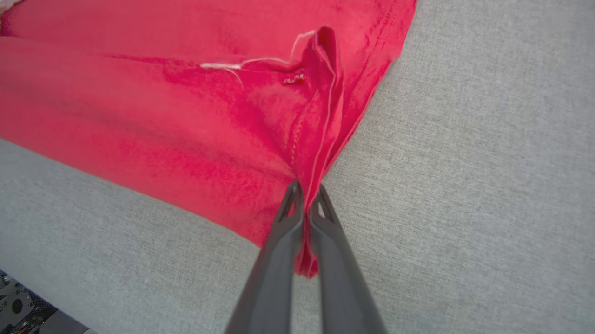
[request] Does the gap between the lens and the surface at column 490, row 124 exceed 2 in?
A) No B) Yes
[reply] B) Yes
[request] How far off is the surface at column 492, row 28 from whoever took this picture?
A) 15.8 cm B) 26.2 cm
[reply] A) 15.8 cm
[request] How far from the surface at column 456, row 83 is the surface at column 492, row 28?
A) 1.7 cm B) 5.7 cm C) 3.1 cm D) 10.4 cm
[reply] B) 5.7 cm
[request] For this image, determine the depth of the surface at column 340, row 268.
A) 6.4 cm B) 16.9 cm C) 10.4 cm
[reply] A) 6.4 cm
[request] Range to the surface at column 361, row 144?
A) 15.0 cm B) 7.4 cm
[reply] A) 15.0 cm
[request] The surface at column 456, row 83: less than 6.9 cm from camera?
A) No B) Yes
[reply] A) No
